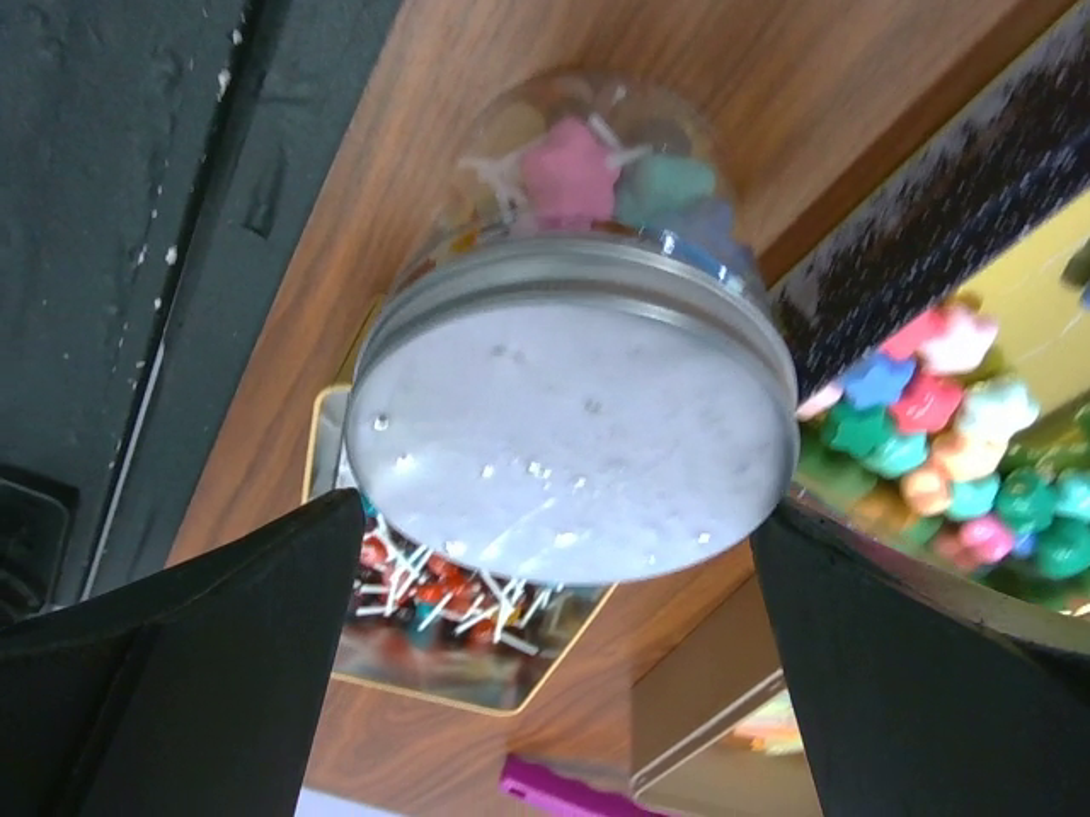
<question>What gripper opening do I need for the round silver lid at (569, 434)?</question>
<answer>Around 7.6 cm</answer>
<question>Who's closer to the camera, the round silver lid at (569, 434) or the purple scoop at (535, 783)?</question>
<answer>The round silver lid</answer>
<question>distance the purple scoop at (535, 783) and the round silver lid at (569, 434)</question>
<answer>Around 44.4 cm</answer>
